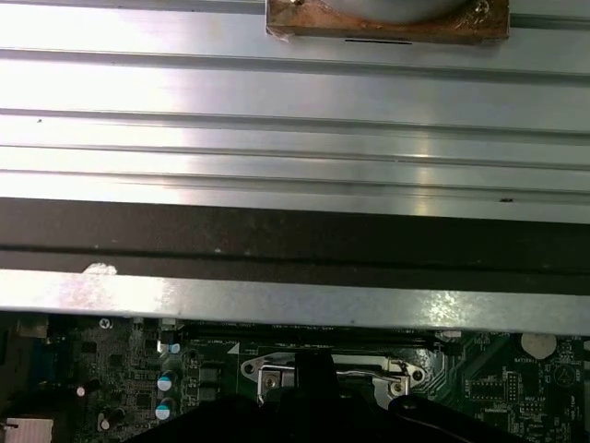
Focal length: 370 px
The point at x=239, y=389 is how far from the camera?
I'd say 8 in.
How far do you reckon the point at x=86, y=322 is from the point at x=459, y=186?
Close to 10 in.
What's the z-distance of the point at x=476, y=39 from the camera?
Depth: 9 in.
